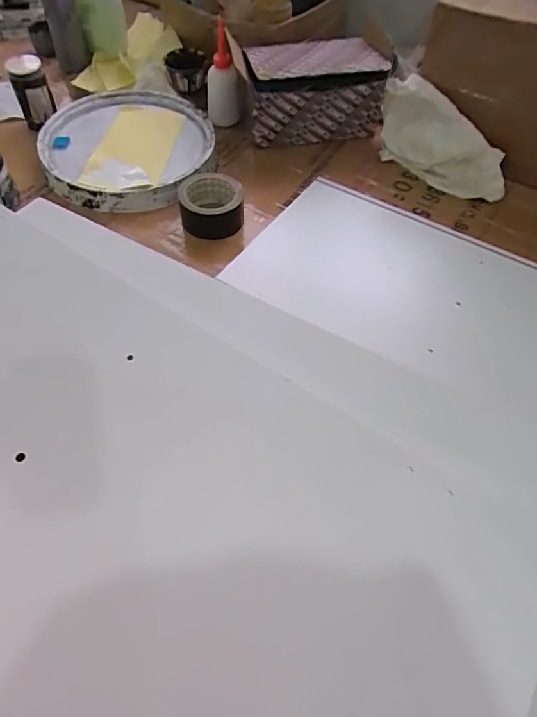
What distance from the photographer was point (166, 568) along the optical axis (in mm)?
260

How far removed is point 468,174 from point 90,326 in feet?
2.205

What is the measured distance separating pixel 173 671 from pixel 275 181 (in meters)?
0.745

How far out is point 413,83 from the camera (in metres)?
0.751

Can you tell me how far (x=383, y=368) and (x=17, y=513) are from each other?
0.266 metres

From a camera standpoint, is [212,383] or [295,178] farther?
[295,178]

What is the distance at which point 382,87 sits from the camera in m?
0.779

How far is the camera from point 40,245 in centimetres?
40.9

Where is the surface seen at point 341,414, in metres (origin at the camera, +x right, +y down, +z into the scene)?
(0.051, 0.039, 0.321)

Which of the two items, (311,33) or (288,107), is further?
(311,33)

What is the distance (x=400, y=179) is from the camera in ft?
2.618

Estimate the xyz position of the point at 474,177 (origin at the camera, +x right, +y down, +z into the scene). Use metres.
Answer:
(0.335, -0.294, 0.753)

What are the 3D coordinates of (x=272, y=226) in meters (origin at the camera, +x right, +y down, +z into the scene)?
(0.006, -0.200, 0.702)

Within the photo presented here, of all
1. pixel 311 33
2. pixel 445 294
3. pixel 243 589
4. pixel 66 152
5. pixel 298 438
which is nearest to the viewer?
pixel 243 589

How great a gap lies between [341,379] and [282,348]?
51mm

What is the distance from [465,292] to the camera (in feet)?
2.069

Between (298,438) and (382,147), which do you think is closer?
(298,438)

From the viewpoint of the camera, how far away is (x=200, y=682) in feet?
0.772

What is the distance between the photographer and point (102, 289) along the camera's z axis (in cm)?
37.3

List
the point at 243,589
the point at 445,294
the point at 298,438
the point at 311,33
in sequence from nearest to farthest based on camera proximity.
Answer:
the point at 243,589, the point at 298,438, the point at 445,294, the point at 311,33

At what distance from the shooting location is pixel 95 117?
0.793 meters

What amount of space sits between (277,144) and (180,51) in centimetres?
25.5

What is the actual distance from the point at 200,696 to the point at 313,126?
81.6cm
